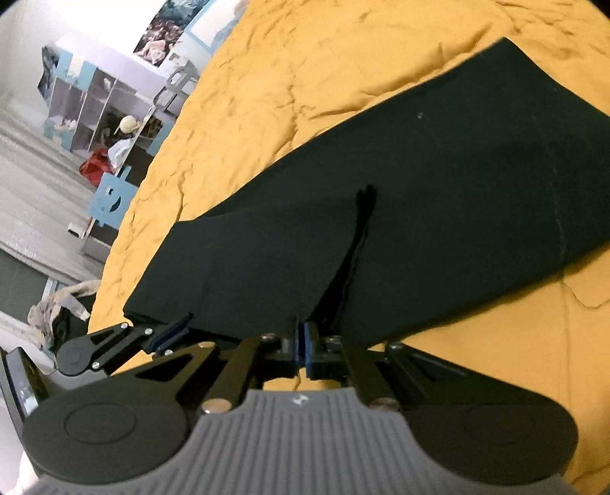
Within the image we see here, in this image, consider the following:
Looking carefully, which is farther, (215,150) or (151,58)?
(151,58)

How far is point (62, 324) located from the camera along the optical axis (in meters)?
1.399

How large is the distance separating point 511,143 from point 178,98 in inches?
87.44

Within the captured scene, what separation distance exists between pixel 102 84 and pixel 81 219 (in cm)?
140.5

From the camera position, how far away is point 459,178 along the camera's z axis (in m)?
0.138

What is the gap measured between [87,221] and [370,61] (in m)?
3.107

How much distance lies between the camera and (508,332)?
97 millimetres

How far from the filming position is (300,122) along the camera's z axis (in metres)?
0.348

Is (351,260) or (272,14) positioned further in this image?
(272,14)

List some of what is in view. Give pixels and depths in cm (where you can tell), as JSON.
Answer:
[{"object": "bedspread", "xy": [305, 76], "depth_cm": 42.3}, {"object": "grey curtain", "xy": [34, 198]}, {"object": "red bag", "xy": [95, 167], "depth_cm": 229.5}, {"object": "pants", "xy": [439, 198], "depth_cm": 14.0}]

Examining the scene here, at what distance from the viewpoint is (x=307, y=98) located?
0.370 meters

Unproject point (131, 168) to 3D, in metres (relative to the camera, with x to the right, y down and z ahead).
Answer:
(-1.541, -0.783, 2.174)

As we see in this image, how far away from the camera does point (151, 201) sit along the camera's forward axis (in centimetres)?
80.3

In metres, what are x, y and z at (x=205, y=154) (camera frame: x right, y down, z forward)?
(-0.234, -0.245, 0.636)

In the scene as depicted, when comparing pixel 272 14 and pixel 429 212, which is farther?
pixel 272 14

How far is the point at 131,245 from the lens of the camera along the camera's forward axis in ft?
2.583

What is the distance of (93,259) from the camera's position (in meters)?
2.341

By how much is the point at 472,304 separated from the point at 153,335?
260 millimetres
